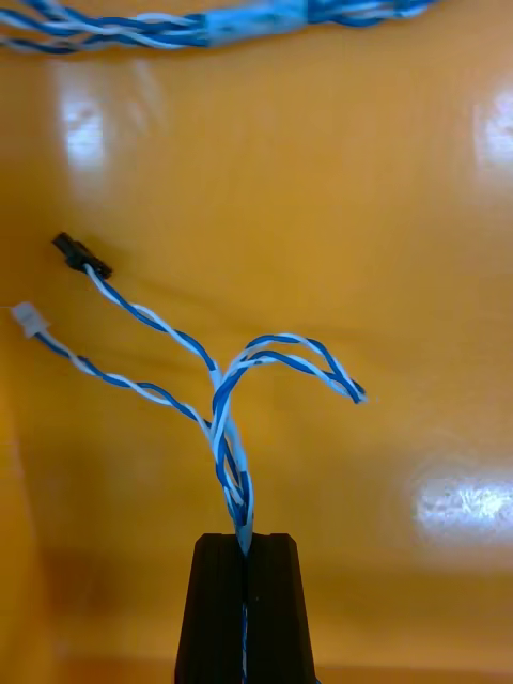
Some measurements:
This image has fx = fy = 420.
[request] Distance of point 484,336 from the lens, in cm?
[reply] 10.7 cm.
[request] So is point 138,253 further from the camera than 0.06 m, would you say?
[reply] Yes.
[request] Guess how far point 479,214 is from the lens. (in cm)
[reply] 9.7 cm.
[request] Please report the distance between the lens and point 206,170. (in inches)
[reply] 3.8 in.
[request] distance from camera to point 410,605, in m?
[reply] 0.140 m.
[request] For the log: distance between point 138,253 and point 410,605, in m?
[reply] 0.141 m.
